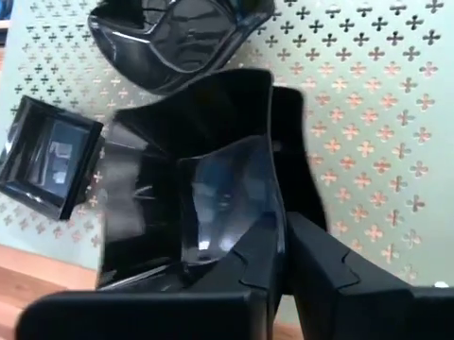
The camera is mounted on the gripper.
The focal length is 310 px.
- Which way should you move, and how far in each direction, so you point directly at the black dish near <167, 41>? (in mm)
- Left: 62 mm; up: 64 mm.
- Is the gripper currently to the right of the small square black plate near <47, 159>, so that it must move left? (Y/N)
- Y.
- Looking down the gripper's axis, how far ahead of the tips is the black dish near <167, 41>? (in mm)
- Approximately 101 mm.
